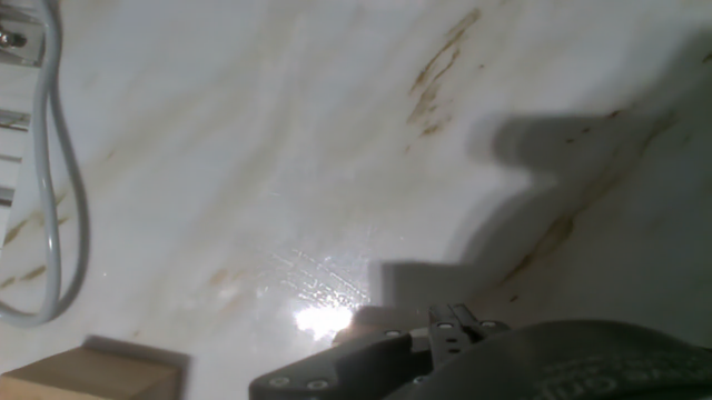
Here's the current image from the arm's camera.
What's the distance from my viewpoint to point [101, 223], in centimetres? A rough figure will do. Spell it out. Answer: twenty-nine centimetres
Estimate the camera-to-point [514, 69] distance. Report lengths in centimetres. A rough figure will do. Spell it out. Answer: twenty-seven centimetres
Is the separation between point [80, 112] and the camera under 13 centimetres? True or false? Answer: false
